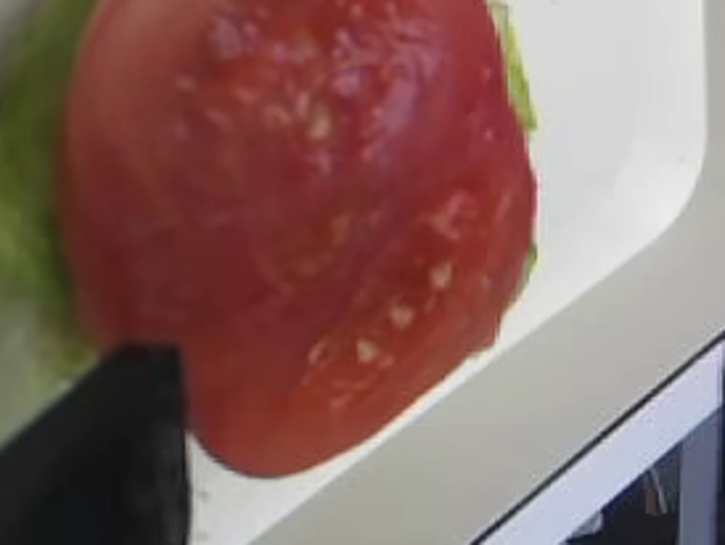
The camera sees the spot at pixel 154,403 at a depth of 11.2 centimetres.
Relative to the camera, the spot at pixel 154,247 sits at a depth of 14.9 centimetres.
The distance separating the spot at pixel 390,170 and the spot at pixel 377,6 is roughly 2.0 centimetres.
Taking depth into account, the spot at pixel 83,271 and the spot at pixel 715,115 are 16.7 centimetres apart.
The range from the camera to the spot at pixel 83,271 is 15.2 centimetres.
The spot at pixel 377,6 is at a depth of 15.6 centimetres.
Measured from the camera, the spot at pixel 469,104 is 17.1 centimetres away.
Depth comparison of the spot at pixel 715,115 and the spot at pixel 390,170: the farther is the spot at pixel 715,115.
